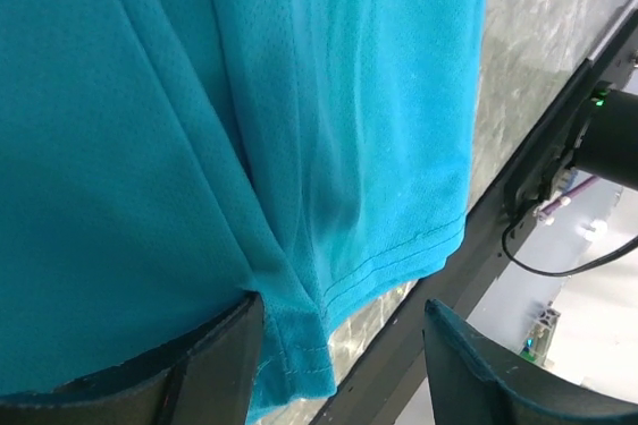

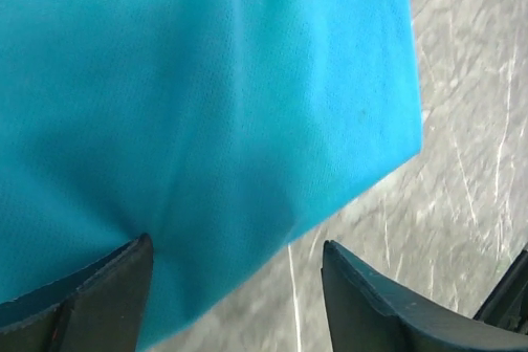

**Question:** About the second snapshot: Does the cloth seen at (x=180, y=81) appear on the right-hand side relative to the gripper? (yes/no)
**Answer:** no

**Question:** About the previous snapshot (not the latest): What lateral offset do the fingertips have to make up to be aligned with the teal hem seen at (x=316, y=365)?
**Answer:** Roughly 0.4 in left.

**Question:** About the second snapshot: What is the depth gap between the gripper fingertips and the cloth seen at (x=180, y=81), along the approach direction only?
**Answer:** That'd be 1.5 in.

